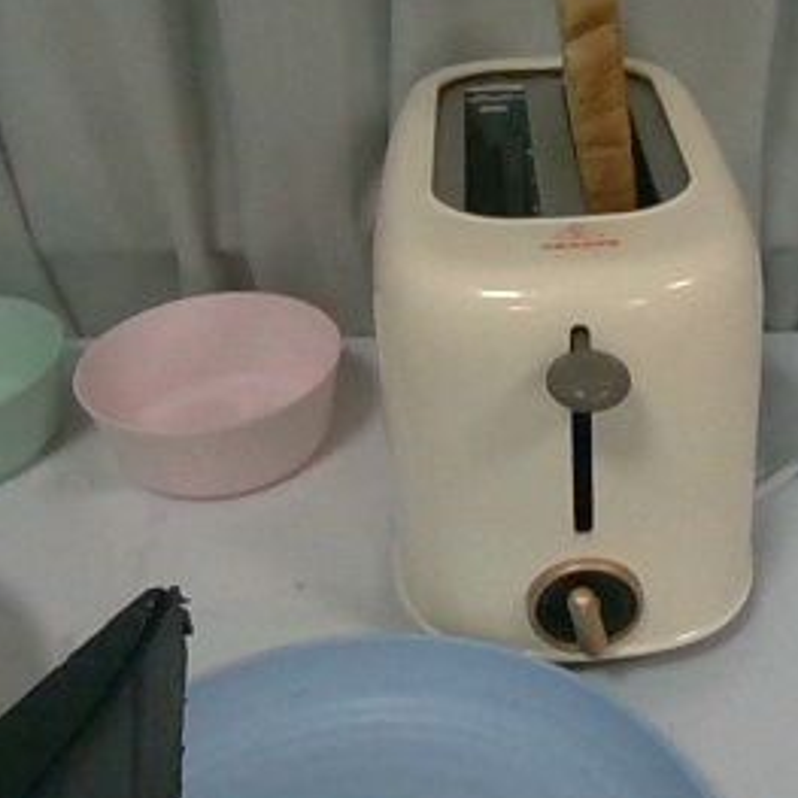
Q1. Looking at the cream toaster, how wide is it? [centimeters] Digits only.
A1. 12.1

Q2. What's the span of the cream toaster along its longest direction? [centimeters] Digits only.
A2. 19.6

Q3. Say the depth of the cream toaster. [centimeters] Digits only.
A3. 35.1

